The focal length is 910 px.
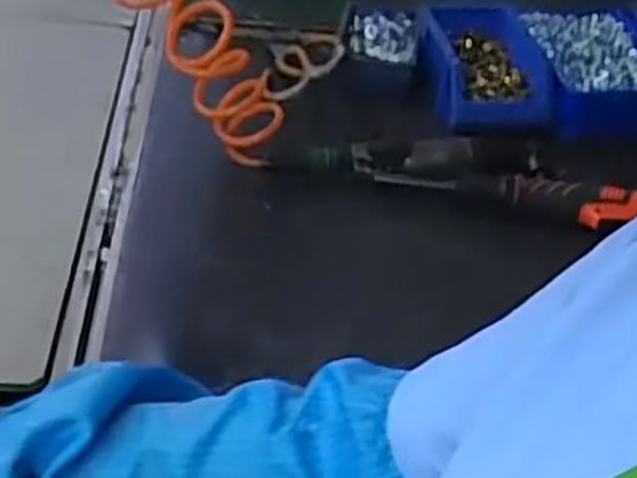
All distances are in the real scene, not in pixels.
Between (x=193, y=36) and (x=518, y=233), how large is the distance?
47.5 cm

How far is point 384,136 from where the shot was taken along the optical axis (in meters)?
0.925

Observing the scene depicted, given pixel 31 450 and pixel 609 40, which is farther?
pixel 609 40

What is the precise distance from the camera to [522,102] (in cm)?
97.6

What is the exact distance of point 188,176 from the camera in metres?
0.856

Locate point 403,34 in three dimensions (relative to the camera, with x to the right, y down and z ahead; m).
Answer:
(0.098, -0.236, 1.065)

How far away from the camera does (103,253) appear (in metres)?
0.824

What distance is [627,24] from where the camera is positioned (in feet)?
3.609

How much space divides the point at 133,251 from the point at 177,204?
0.210 feet

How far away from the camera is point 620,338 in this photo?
30.0 centimetres

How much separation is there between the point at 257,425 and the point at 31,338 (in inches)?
13.06

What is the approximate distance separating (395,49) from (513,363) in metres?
0.751

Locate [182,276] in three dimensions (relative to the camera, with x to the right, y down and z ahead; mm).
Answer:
(-120, 33, 798)

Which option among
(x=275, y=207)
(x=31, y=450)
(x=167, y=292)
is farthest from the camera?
(x=275, y=207)

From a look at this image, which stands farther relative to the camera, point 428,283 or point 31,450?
point 428,283

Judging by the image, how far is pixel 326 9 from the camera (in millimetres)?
1258

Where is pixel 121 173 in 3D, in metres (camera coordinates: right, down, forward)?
(-0.197, -0.065, 0.914)

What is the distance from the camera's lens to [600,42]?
106.5 centimetres

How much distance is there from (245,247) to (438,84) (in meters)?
0.302

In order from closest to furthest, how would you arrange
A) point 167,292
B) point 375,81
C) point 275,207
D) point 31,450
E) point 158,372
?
point 31,450 < point 158,372 < point 167,292 < point 275,207 < point 375,81

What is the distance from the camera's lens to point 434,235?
2.799 ft

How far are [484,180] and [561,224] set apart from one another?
8.4 cm
